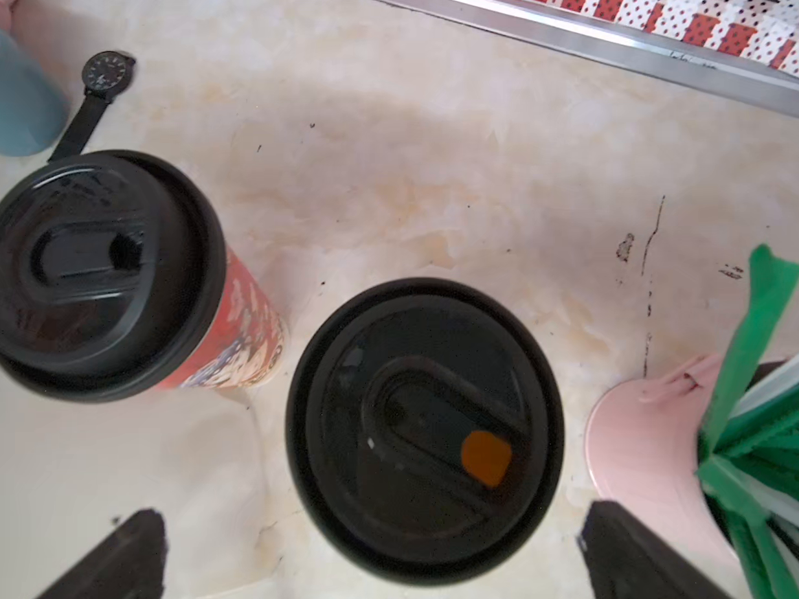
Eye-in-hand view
Compared with the black watch, the lid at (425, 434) sits to the right in the photo.
Toward the black watch, the lid must move in the image in this vertical direction: up.
the black watch is the destination; in depth from the camera, the lid goes farther
